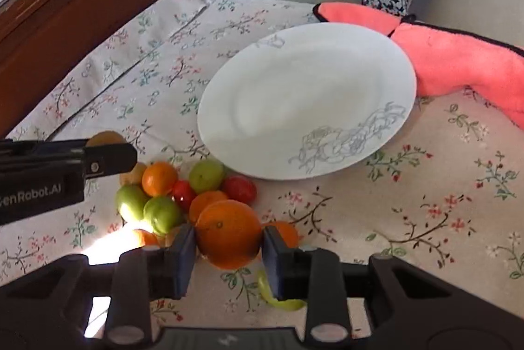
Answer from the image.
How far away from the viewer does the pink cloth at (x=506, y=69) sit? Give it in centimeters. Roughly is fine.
21 cm.
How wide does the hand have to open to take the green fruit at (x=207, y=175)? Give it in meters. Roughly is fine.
0.03 m.
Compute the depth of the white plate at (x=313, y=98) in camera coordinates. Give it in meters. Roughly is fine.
0.31 m.
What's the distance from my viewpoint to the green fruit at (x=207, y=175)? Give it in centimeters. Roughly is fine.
26 cm.
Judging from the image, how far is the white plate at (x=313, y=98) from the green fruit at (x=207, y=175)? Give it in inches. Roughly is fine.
5 in.
